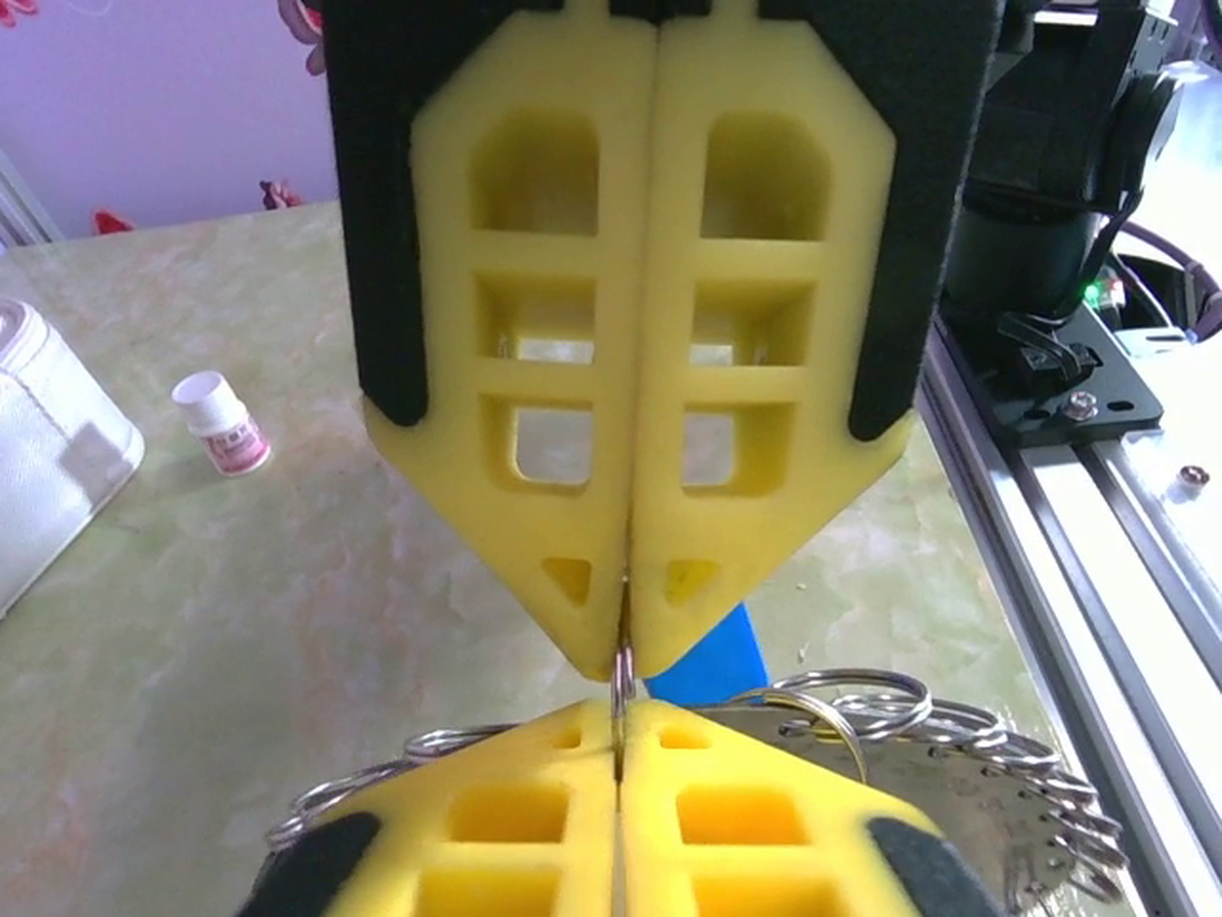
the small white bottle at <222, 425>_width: 2.6 cm.
